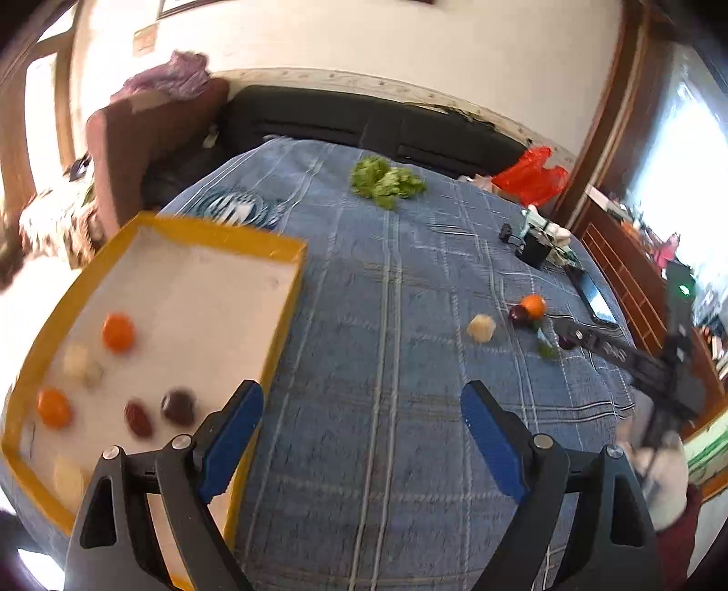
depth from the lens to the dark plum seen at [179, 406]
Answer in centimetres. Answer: 16 cm
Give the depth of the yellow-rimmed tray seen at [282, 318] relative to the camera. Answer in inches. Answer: 8 in
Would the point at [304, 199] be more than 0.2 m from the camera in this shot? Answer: yes
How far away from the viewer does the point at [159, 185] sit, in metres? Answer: 0.94 m
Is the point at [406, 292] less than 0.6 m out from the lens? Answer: yes
